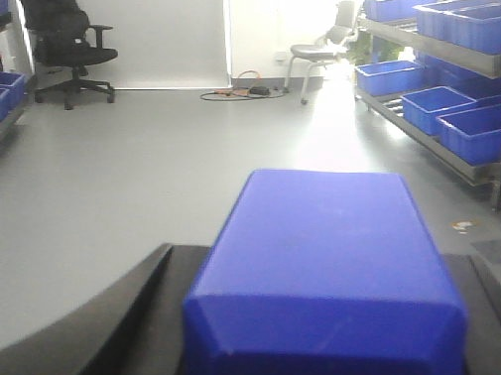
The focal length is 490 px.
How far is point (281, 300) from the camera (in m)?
0.073
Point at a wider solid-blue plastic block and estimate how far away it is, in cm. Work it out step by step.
Position in the image: (322, 307)
Edge pixels: (185, 303), (461, 303)
Size in the image = 461 - 185 = 276 px
True size ~ 4.1 cm
Depth = focal length * true size / size in the image = 490 * 4.1 / 276 = 7.3 cm
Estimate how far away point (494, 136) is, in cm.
237.4
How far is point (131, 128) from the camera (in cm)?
348.8
